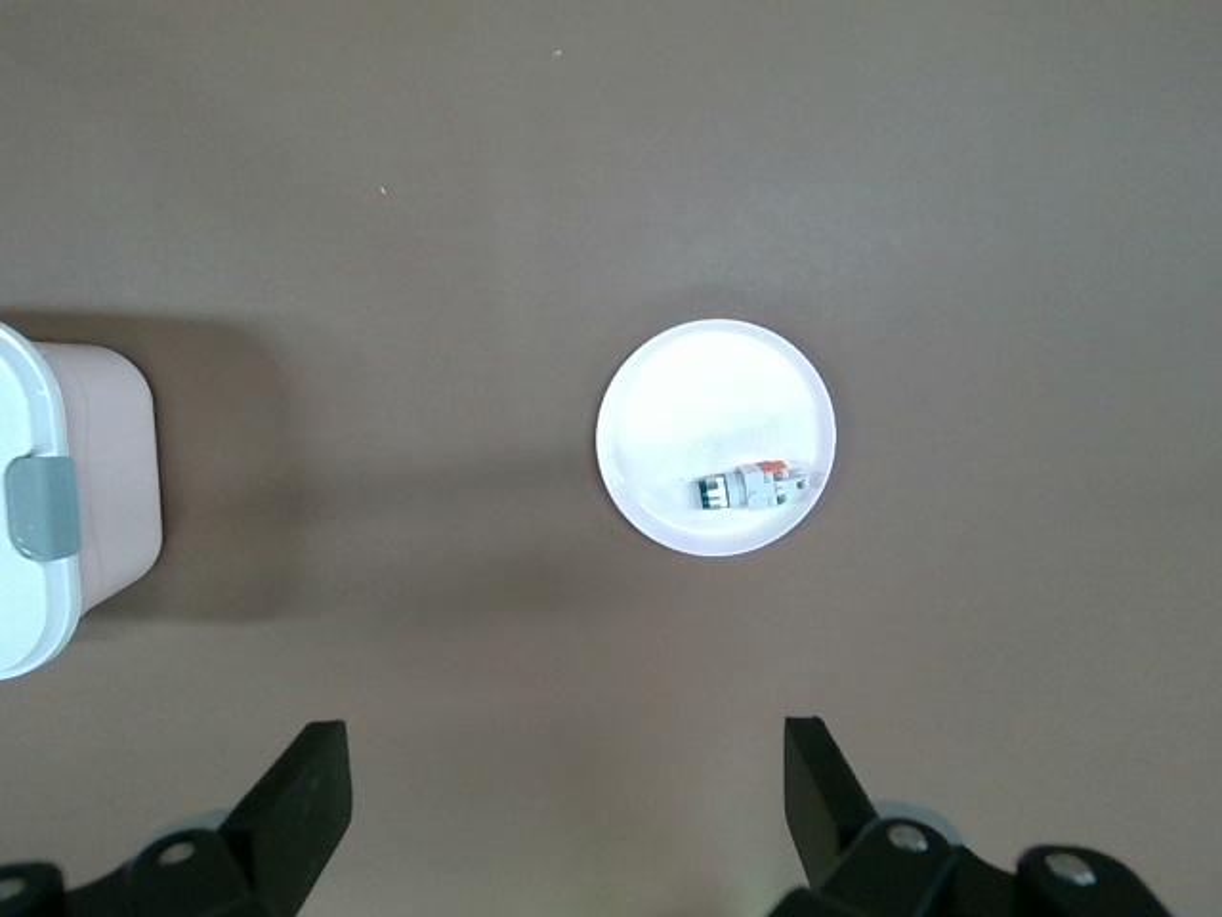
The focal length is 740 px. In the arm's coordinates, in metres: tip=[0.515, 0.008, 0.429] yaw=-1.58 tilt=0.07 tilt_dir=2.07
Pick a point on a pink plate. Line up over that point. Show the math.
Pink plate: at (688, 411)
Where the gripper would land: (629, 455)
Gap right in the image ≈ 0.048 m
Gap up in the image ≈ 0.034 m
Image right, in the arm's axes = (cos(yaw), sin(yaw)) = (cos(-1.58), sin(-1.58)) = (-0.009, -1.000)
Image up, in the arm's axes = (-sin(yaw), cos(yaw)) = (1.000, -0.009)
Move = gap right * image right + gap up * image up = 0.048 * (-0.009, -1.000) + 0.034 * (1.000, -0.009) = (0.034, -0.048) m
Goal = tip + move = (0.515, 0.008) + (0.034, -0.048) = (0.549, -0.040) m
Length of the move = sqrt(0.034^2 + (-0.048)^2) = 0.059 m
Lined up before moving (within 0.02 m)? 0.059 >= 0.02, so no
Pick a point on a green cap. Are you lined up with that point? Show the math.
Green cap: at (711, 493)
Where the gripper would land: (629, 455)
Gap right in the image ≈ 0.064 m
Gap up in the image ≈ -0.027 m
Image right, in the arm's axes = (cos(yaw), sin(yaw)) = (cos(-1.58), sin(-1.58)) = (-0.009, -1.000)
Image up, in the arm's axes = (-sin(yaw), cos(yaw)) = (1.000, -0.009)
Move = gap right * image right + gap up * image up = 0.064 * (-0.009, -1.000) + (-0.027) * (1.000, -0.009) = (-0.028, -0.064) m
Goal = tip + move = (0.515, 0.008) + (-0.028, -0.064) = (0.487, -0.056) m
Length of the move = sqrt((-0.028)^2 + (-0.064)^2) = 0.070 m
Lined up (within 0.02 m)? 0.070 >= 0.02, so no
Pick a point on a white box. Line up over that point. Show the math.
White box: at (48, 495)
Where the gripper would land: (629, 455)
Gap right in the image ≈ -0.352 m
Gap up in the image ≈ 0.001 m
Image right, in the arm's axes = (cos(yaw), sin(yaw)) = (cos(-1.58), sin(-1.58)) = (-0.009, -1.000)
Image up, in the arm's axes = (-sin(yaw), cos(yaw)) = (1.000, -0.009)
Move = gap right * image right + gap up * image up = -0.352 * (-0.009, -1.000) + 0.001 * (1.000, -0.009) = (0.004, 0.352) m
Goal = tip + move = (0.515, 0.008) + (0.004, 0.352) = (0.519, 0.360) m
Length of the move = sqrt(0.004^2 + 0.352^2) = 0.352 m
Lined up before moving (within 0.02 m)? 0.352 >= 0.02, so no
